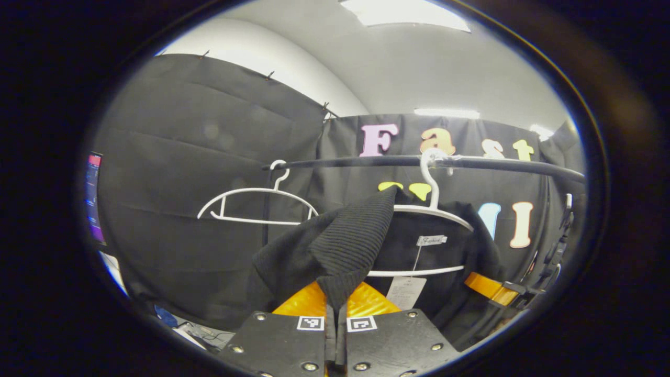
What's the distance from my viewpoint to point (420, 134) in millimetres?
984mm

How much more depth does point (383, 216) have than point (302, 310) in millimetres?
86mm

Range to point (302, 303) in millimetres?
81mm

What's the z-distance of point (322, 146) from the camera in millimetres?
1305mm

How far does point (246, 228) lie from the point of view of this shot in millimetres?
878mm

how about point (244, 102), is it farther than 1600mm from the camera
No

